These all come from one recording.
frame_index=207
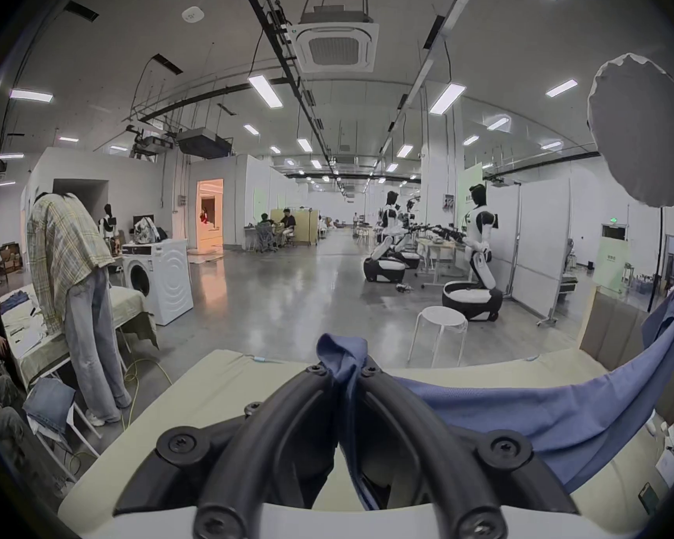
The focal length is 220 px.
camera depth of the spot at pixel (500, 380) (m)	0.68
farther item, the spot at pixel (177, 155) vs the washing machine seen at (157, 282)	spot at pixel (177, 155)
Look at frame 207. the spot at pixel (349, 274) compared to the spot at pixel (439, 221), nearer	spot at pixel (349, 274)
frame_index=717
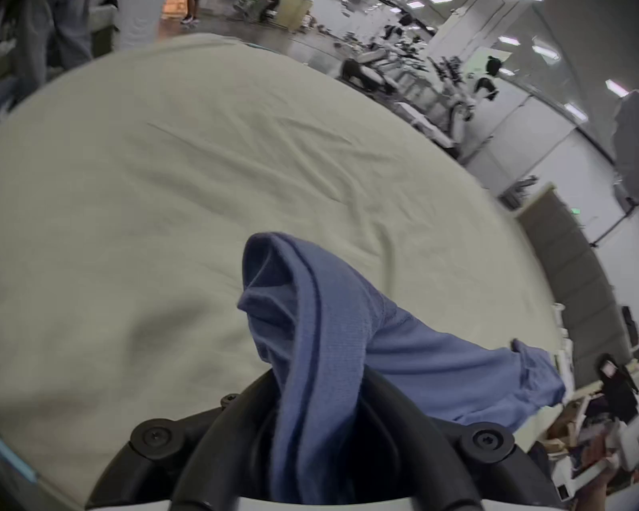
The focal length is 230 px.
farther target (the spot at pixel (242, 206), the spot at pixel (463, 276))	spot at pixel (463, 276)
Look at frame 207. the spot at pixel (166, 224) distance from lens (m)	5.60
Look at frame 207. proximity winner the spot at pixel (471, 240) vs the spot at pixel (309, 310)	spot at pixel (471, 240)
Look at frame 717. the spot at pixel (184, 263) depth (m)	0.17
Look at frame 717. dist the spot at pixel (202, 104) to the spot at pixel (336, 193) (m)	0.29
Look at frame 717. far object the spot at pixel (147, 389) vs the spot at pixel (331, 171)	spot at pixel (331, 171)
